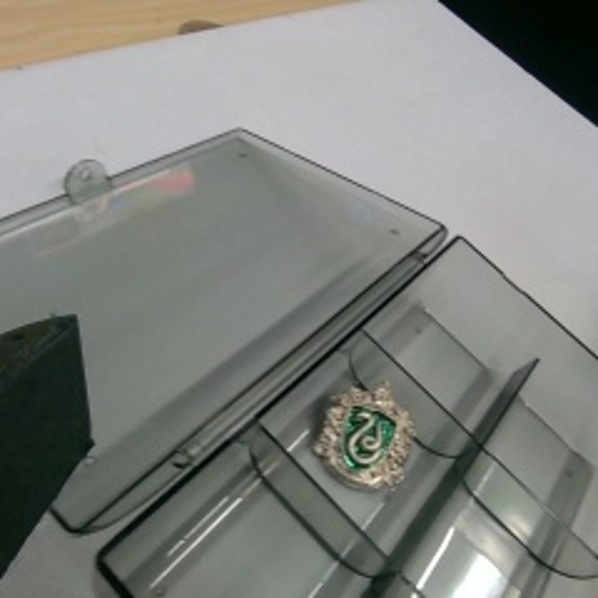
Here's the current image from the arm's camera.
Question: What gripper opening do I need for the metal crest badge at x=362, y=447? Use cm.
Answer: roughly 3.3 cm

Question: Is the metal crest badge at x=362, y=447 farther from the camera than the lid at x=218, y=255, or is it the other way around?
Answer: That would be the lid.

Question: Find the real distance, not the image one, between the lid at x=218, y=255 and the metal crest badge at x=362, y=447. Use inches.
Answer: It comes to 4.0 in.

